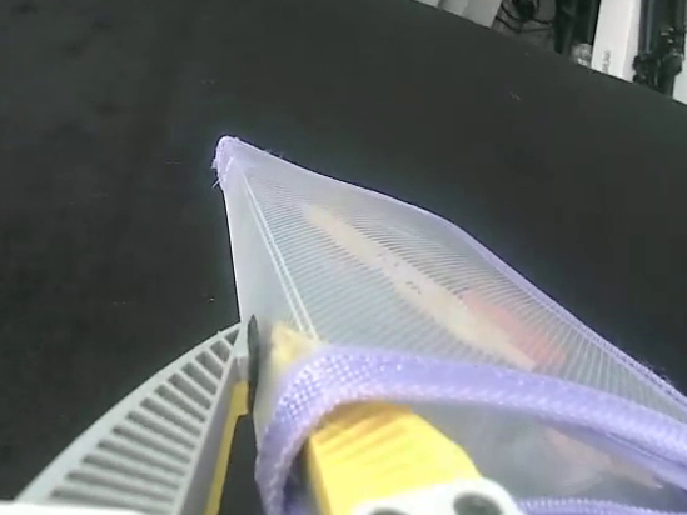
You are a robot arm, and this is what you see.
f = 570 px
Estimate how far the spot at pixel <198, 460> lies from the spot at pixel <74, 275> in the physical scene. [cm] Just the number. 22.3
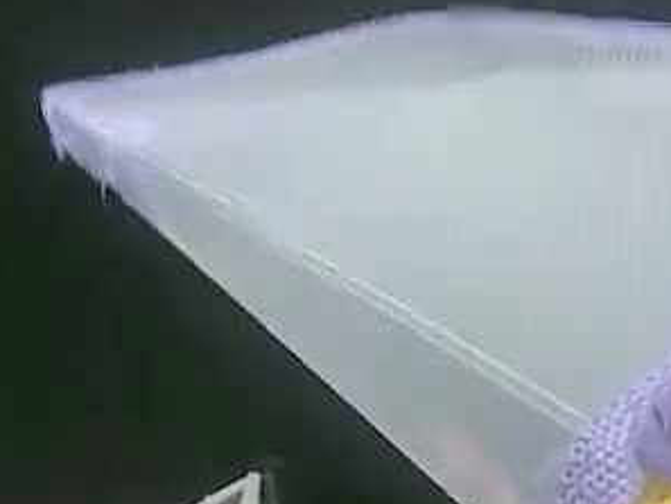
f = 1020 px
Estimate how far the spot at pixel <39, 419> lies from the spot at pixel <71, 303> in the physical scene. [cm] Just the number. 3.4
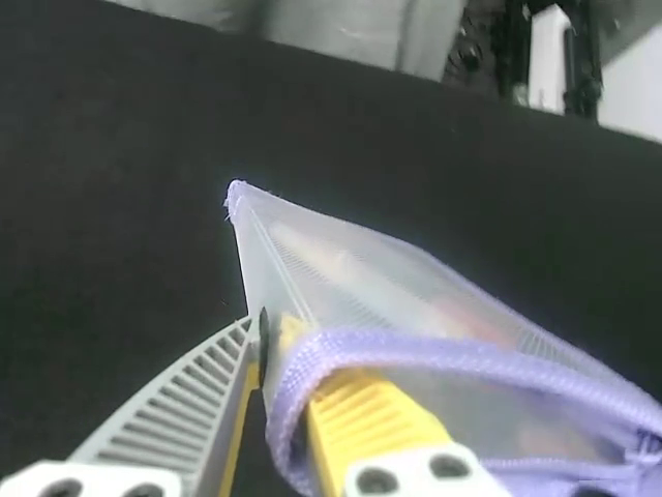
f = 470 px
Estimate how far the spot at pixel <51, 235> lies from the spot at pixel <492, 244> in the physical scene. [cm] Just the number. 30.9
